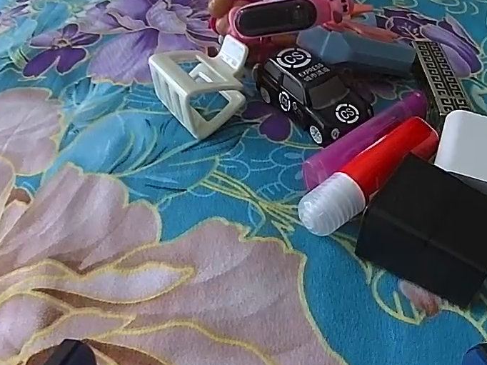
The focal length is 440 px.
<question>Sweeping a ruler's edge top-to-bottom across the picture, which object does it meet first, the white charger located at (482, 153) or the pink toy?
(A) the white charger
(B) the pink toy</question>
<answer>(B)</answer>
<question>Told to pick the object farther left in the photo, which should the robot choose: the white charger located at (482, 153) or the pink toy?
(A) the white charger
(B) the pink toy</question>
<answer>(B)</answer>
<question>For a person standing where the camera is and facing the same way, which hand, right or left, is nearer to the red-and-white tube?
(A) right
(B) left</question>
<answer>(A)</answer>
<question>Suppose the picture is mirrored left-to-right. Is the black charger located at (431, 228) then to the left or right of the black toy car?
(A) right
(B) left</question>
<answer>(B)</answer>
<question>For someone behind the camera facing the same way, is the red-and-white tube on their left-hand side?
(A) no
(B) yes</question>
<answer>(A)</answer>
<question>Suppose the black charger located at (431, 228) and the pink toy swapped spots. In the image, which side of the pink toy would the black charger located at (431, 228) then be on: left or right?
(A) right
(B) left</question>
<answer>(B)</answer>
